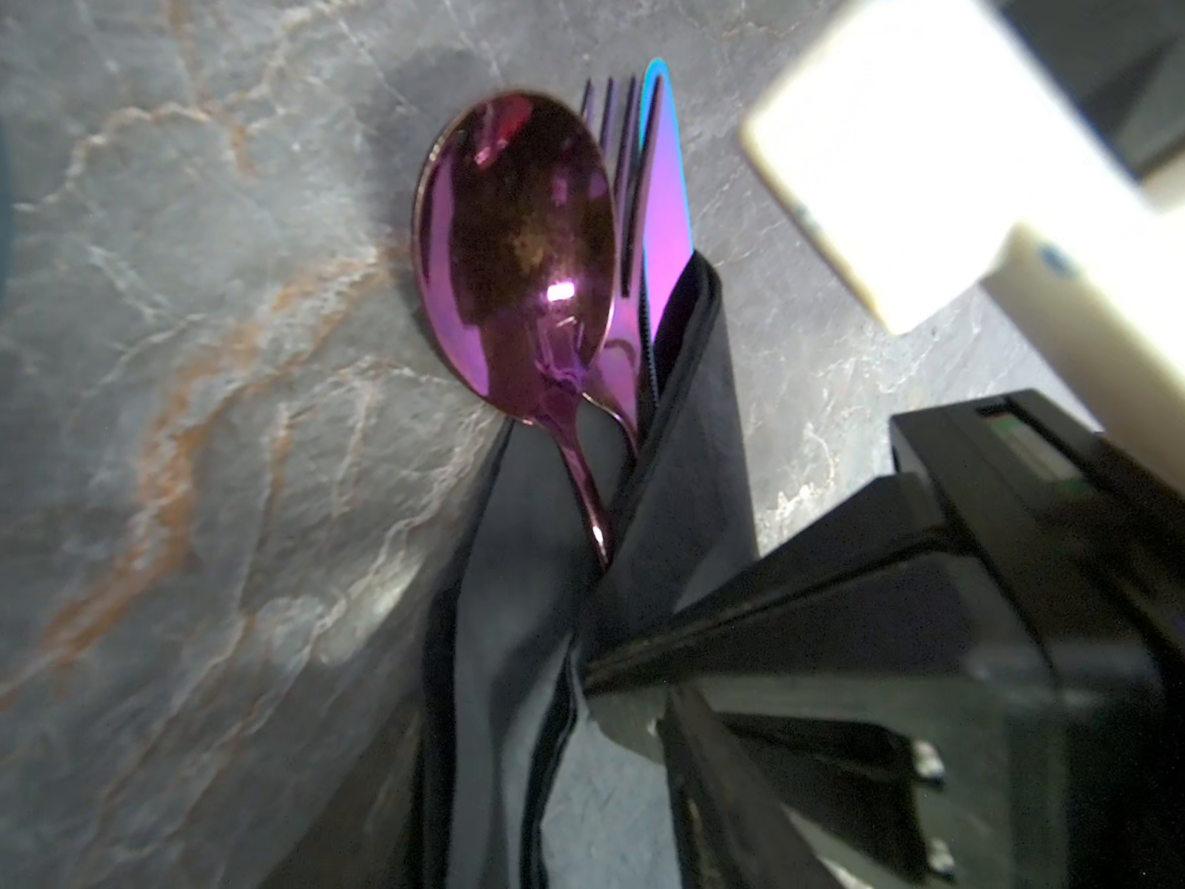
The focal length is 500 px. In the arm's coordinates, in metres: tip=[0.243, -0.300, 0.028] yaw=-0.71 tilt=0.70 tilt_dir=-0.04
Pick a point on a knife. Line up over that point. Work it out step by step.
Knife: at (663, 193)
Spot straight below the gripper: (499, 691)
Error right in the picture ~ 0.043 m
Error up in the picture ~ 0.104 m
Picture right, in the arm's axes = (cos(yaw), sin(yaw)) = (cos(-0.71), sin(-0.71)) = (0.758, -0.652)
Picture up, in the arm's axes = (-sin(yaw), cos(yaw)) = (0.652, 0.758)
Move = error right * picture right + error up * picture up = 0.043 * (0.758, -0.652) + 0.104 * (0.652, 0.758) = (0.100, 0.051) m
Target = tip + move = (0.243, -0.300) + (0.100, 0.051) = (0.343, -0.249) m
Length of the move = sqrt(0.100**2 + 0.051**2) = 0.112 m
Lined up before the move (within 0.02 m)? 0.112 >= 0.02, so no
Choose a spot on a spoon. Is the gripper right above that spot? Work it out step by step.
Spoon: at (514, 254)
Spot straight below the gripper: (499, 691)
Error right in the picture ~ -0.001 m
Error up in the picture ~ 0.084 m
Picture right, in the arm's axes = (cos(yaw), sin(yaw)) = (cos(-0.71), sin(-0.71)) = (0.758, -0.652)
Picture up, in the arm's axes = (-sin(yaw), cos(yaw)) = (0.652, 0.758)
Move = error right * picture right + error up * picture up = -0.001 * (0.758, -0.652) + 0.084 * (0.652, 0.758) = (0.054, 0.064) m
Target = tip + move = (0.243, -0.300) + (0.054, 0.064) = (0.297, -0.236) m
Length of the move = sqrt(0.054**2 + 0.064**2) = 0.084 m
Lined up (within 0.02 m)? 0.084 >= 0.02, so no
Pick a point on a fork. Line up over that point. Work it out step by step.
Fork: at (623, 339)
Spot straight below the gripper: (499, 691)
Error right in the picture ~ 0.029 m
Error up in the picture ~ 0.070 m
Picture right, in the arm's axes = (cos(yaw), sin(yaw)) = (cos(-0.71), sin(-0.71)) = (0.758, -0.652)
Picture up, in the arm's axes = (-sin(yaw), cos(yaw)) = (0.652, 0.758)
Move = error right * picture right + error up * picture up = 0.029 * (0.758, -0.652) + 0.070 * (0.652, 0.758) = (0.068, 0.034) m
Target = tip + move = (0.243, -0.300) + (0.068, 0.034) = (0.311, -0.266) m
Length of the move = sqrt(0.068**2 + 0.034**2) = 0.076 m
Lined up before the move (within 0.02 m)? 0.076 >= 0.02, so no
